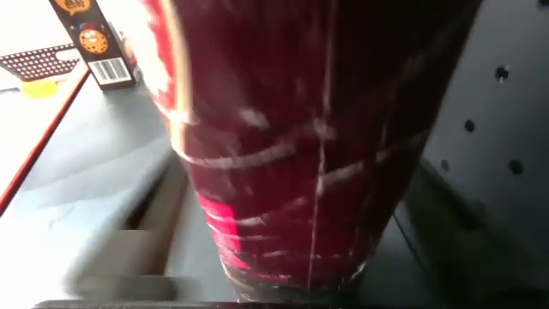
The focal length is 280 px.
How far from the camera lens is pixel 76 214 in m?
0.21

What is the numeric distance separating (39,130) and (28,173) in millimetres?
66

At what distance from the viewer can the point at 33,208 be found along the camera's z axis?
22.0cm

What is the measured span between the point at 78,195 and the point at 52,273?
63 mm

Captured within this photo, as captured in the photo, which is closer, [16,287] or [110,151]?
[16,287]

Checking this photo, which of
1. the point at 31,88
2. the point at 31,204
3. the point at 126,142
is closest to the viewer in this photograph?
the point at 31,204

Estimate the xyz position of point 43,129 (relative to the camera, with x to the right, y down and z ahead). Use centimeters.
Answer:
(-23.7, -2.6, 28.9)

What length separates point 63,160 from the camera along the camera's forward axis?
0.835 feet

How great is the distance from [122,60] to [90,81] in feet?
0.23

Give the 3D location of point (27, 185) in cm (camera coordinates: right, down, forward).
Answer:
(-20.6, 2.6, 23.5)

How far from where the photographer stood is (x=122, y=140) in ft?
0.89

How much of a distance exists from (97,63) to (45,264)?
0.21m

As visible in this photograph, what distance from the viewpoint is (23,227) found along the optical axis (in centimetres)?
20.9

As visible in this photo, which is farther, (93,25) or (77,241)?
(93,25)

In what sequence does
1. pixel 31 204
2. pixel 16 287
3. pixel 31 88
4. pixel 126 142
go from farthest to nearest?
1. pixel 31 88
2. pixel 126 142
3. pixel 31 204
4. pixel 16 287

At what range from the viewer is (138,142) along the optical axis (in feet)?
0.88

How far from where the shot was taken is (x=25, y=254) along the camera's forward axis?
19.4cm

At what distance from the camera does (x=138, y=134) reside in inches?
10.87

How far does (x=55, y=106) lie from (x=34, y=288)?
0.22 m

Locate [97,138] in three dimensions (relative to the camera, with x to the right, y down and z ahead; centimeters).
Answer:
(-17.2, -1.6, 27.4)

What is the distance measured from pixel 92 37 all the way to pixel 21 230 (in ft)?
0.64

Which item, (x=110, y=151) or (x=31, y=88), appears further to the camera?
(x=31, y=88)

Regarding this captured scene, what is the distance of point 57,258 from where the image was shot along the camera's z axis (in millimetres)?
191
